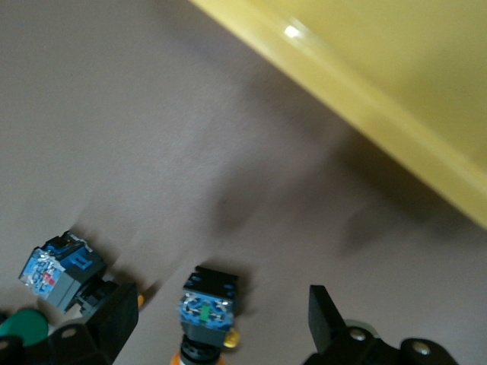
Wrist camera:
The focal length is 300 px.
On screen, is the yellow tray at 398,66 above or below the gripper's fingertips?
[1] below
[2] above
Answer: 2
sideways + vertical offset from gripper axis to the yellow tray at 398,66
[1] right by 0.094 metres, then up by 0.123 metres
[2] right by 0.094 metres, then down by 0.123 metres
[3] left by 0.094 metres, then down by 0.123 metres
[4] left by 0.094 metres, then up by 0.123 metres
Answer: 1
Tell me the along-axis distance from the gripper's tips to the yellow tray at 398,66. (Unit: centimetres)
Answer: 0.7 centimetres
